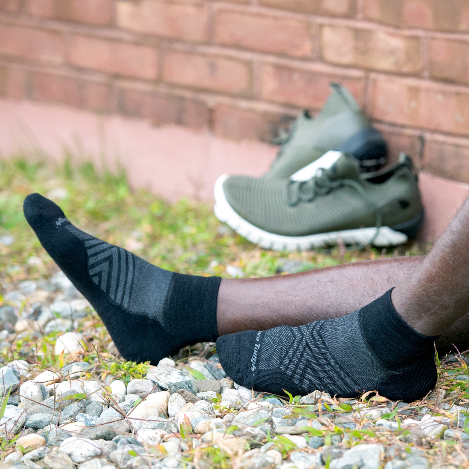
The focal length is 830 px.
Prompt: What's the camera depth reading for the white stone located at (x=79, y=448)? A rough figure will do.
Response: 3 feet

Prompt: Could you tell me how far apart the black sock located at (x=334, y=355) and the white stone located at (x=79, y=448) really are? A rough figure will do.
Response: 1 foot

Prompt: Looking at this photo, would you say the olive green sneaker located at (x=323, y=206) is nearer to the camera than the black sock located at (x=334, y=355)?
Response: Nope

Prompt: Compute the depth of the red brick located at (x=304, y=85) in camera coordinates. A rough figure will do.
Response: 5 feet

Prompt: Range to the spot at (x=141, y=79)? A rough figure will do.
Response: 5 feet

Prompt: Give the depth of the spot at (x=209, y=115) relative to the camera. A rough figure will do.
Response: 5 feet

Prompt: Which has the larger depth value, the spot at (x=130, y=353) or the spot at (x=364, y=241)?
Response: The spot at (x=364, y=241)

